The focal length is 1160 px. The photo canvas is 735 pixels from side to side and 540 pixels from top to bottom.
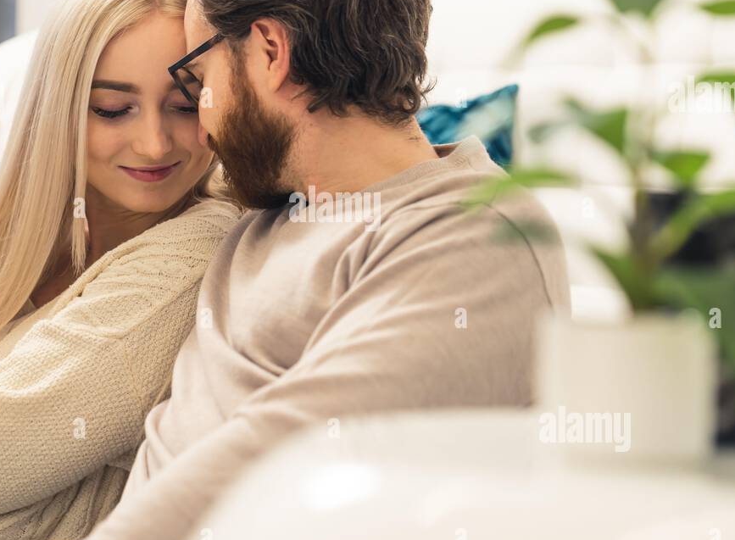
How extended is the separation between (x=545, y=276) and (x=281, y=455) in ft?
1.45

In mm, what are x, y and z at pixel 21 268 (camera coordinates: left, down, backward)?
(408, -2, -1363)

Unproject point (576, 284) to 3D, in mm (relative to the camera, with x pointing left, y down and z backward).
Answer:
(-342, 24, -1923)

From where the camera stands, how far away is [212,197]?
4.86ft

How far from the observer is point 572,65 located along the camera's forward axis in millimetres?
2145

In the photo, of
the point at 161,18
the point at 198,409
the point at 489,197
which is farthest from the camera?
the point at 161,18

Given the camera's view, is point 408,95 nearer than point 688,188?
No

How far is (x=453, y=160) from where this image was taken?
4.05 feet

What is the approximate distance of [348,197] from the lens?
1230 mm

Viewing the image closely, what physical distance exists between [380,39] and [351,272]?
337 millimetres

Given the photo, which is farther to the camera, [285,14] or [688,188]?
[285,14]

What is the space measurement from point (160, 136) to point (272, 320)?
322 mm

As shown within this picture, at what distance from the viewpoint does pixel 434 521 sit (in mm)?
553

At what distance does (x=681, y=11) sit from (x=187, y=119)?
96 cm

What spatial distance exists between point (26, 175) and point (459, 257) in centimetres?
63

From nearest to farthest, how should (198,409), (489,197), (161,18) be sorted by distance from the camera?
1. (489,197)
2. (198,409)
3. (161,18)

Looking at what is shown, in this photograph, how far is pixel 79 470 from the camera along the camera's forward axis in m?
1.20

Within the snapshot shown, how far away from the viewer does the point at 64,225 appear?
1.39 m

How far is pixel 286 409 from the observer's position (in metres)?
0.91

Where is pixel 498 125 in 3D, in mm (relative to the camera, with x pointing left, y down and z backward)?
(-221, -246, -1974)

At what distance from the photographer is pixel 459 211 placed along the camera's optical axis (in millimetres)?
1064

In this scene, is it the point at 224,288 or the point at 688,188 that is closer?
the point at 688,188

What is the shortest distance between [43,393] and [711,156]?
79cm
